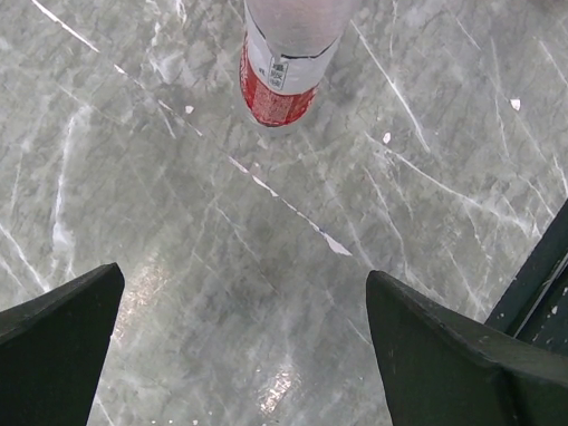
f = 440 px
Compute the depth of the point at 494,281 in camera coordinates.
314 millimetres
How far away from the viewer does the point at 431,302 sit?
118 millimetres
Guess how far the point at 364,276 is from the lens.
302 millimetres
